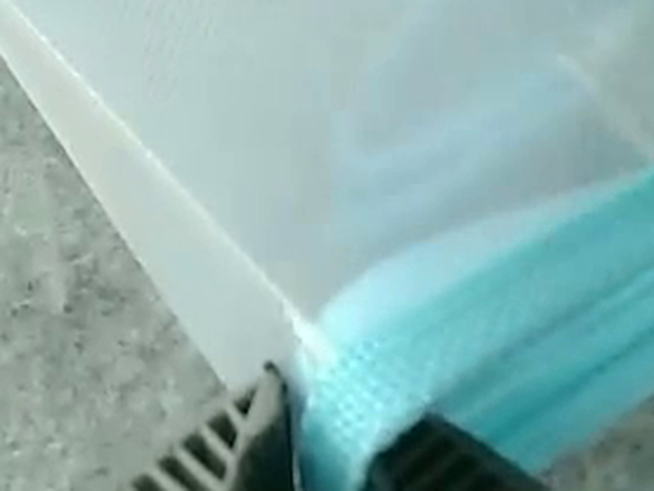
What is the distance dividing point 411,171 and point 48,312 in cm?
6.8

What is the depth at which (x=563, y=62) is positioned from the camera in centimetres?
17.0

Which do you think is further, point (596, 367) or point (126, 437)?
point (126, 437)

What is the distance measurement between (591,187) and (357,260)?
3.7cm

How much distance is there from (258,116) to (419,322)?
65 millimetres

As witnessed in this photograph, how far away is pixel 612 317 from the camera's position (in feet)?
0.431

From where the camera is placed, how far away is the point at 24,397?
18.3cm

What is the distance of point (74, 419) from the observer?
0.179 meters

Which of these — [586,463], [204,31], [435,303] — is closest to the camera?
[435,303]

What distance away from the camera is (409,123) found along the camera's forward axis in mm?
171

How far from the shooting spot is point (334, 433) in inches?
4.66

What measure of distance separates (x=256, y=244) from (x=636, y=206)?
0.194 feet

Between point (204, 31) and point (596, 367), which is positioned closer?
point (596, 367)

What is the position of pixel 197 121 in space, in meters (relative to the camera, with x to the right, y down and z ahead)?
(-0.021, -0.021, 0.178)

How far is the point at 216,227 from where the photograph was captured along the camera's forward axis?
0.168 meters

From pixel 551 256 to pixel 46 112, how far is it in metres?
0.108

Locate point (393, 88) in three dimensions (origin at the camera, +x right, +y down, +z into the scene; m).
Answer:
(0.011, -0.026, 0.175)

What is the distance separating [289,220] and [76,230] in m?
0.046

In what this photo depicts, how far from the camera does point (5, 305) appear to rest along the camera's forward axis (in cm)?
19.0

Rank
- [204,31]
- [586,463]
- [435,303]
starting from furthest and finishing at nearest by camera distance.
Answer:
[204,31], [586,463], [435,303]

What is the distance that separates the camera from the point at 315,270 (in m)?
0.160

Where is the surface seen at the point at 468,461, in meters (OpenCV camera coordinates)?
(0.015, 0.022, 0.110)
